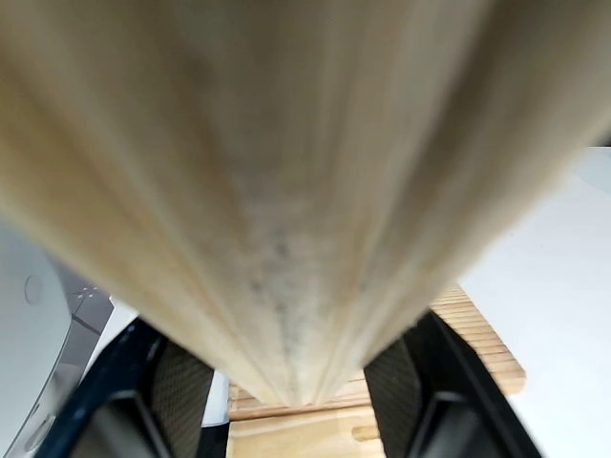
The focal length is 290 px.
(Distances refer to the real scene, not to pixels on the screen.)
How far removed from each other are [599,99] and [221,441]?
0.851ft

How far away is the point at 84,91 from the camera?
0.061m

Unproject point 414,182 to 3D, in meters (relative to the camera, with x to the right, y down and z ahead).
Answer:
(0.024, -0.013, 0.061)

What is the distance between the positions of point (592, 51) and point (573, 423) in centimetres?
29.0

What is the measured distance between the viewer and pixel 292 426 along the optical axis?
208 mm

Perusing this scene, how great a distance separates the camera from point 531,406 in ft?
0.773

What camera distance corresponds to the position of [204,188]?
0.199 feet

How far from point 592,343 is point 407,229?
1.176 feet

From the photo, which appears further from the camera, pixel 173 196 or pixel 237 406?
pixel 237 406

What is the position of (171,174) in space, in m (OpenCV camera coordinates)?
(-0.027, -0.015, 0.061)

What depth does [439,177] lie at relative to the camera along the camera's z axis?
0.204 ft

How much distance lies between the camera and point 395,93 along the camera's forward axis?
55mm

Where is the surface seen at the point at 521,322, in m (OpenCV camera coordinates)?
(0.231, 0.079, 0.301)

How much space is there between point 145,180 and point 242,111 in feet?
0.085

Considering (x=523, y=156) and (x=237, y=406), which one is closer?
(x=523, y=156)

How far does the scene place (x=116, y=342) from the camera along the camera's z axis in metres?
0.063

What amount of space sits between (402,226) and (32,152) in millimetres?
93

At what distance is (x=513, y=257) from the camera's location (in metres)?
0.378

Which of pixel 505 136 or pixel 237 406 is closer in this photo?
pixel 505 136

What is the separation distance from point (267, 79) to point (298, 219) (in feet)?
0.089

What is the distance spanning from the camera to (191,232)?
63mm
